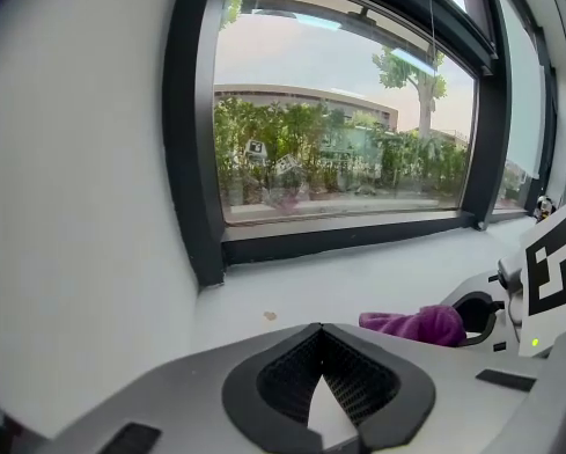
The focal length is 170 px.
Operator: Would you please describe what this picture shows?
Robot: A wide-angle view from a gripper shows a white surface beside dark-framed windows, with a crumpled purple cloth held by another gripper at the right and greenery and a building outside.
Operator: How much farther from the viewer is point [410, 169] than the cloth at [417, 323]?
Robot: by 310 mm
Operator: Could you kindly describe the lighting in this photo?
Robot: The scene is brightly lit by daylight coming through the windows, with some ceiling lights reflected in the glass.
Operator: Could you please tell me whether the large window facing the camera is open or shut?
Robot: It looks shut.
